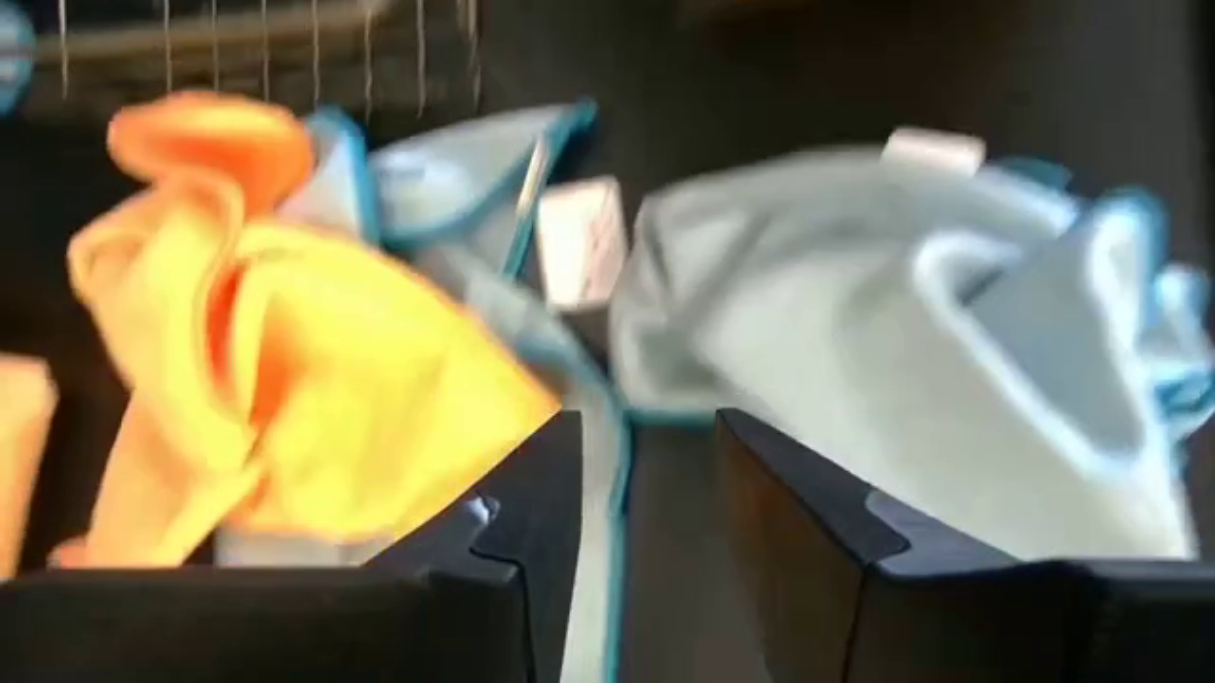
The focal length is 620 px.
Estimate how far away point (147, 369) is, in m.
0.222
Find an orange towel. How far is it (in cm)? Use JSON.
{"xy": [335, 399], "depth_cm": 22.7}
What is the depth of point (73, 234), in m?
0.306
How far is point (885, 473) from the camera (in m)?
0.203
